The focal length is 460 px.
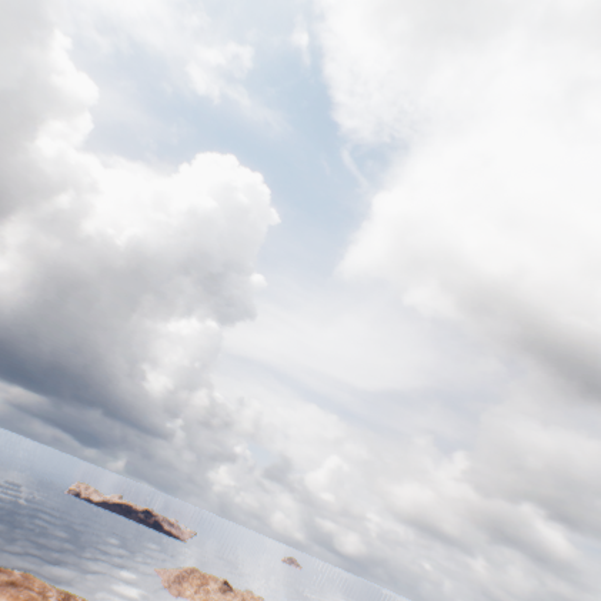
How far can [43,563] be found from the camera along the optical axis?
257ft

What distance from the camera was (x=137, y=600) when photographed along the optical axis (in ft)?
271

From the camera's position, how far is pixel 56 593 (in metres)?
43.5

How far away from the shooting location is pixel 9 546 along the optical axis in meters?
78.8
